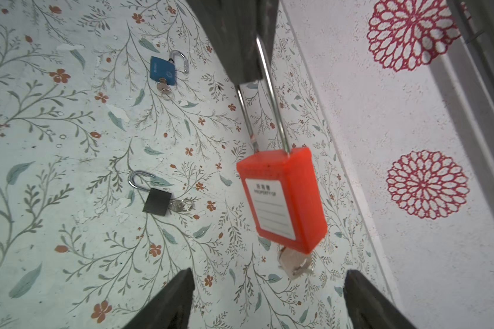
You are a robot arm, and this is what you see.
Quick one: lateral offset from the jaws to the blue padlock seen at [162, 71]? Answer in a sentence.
I'd say 6.9 inches to the left.
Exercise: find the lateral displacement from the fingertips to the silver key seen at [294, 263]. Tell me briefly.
Maybe 2.0 inches to the right.
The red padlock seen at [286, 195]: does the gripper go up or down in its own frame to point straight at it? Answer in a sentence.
In the gripper's own frame, the vertical direction toward the red padlock seen at [286, 195] is up.
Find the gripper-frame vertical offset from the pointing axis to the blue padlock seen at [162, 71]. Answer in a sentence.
The gripper's vertical error to the blue padlock seen at [162, 71], expressed in its own frame, is 2.9 inches up.
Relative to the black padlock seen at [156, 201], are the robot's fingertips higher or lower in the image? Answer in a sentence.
The robot's fingertips are lower in the image.
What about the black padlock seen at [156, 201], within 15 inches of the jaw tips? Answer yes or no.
Yes
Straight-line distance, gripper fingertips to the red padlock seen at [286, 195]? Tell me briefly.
My estimate: 1.6 inches.
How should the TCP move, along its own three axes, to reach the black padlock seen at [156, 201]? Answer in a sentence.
Move the gripper 6.1 inches to the left, 3.0 inches down and 6.6 inches forward.
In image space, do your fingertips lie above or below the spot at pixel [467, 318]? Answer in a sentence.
In the shot, the fingertips are above the spot at pixel [467, 318].
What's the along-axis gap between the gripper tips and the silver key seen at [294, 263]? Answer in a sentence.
That'd be 8.2 inches.
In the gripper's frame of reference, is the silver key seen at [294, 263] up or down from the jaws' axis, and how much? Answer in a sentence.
The gripper's vertical error to the silver key seen at [294, 263], expressed in its own frame, is 9.7 inches down.
